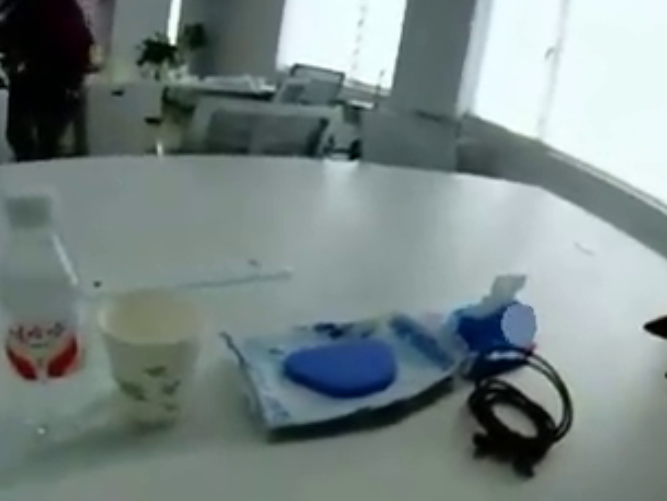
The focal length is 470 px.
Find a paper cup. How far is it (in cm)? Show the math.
Position in the image: (149, 327)
Endpoints: (150, 292), (150, 423)
Apparent span = 423 - 292 = 131 px
Real span: about 9.7 cm
Distance = focal length * real span / apparent span = 470 * 9.7 / 131 = 34.8 cm
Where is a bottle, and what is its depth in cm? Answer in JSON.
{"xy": [38, 283], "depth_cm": 24.1}
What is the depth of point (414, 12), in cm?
286.4
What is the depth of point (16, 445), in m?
0.287
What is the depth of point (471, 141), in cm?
256.4
